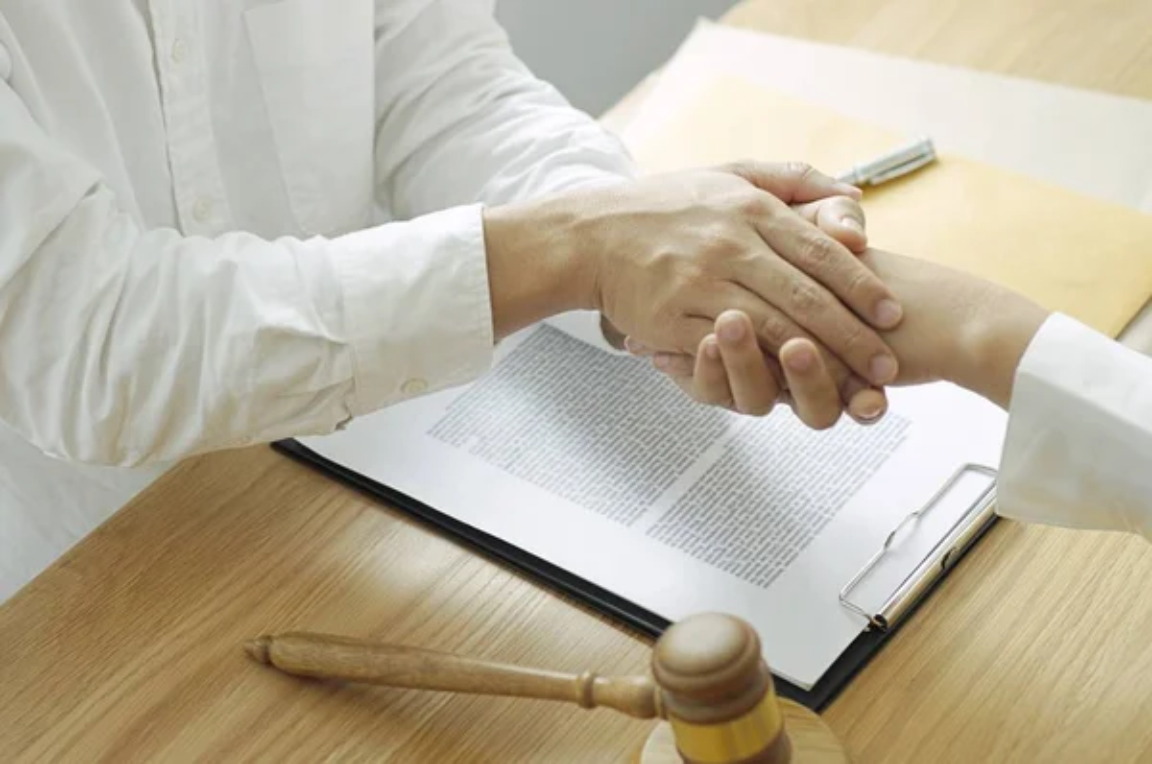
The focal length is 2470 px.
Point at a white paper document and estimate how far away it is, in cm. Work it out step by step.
Pixel: (678, 484)
Opposite edges: (304, 444), (949, 525)
Apparent size = sqrt((949 - 304)^2 + (525 - 444)^2) = 650 px
Physical size ≈ 31.9 cm
Depth = focal length * physical size / apparent size = 2470 * 31.9 / 650 = 121.2 cm
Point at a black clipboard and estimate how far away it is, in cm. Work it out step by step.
Pixel: (613, 601)
Opposite edges: (273, 446), (884, 642)
Apparent size = sqrt((884 - 273)^2 + (642 - 446)^2) = 642 px
Physical size ≈ 29.9 cm
Depth = focal length * physical size / apparent size = 2470 * 29.9 / 642 = 115.0 cm
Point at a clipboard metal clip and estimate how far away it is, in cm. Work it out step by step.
Pixel: (932, 557)
Opposite edges: (864, 617), (995, 471)
Apparent size = sqrt((995 - 864)^2 + (617 - 471)^2) = 196 px
Physical size ≈ 9.0 cm
Depth = focal length * physical size / apparent size = 2470 * 9.0 / 196 = 113.4 cm
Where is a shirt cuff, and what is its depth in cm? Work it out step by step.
Pixel: (1060, 430)
Opposite edges: (1053, 525), (1068, 317)
Apparent size = sqrt((1068 - 1053)^2 + (525 - 317)^2) = 209 px
Physical size ≈ 9.5 cm
Depth = focal length * physical size / apparent size = 2470 * 9.5 / 209 = 112.3 cm
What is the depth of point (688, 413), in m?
1.255
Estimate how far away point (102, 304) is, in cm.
118.0
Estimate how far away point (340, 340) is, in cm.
118.8
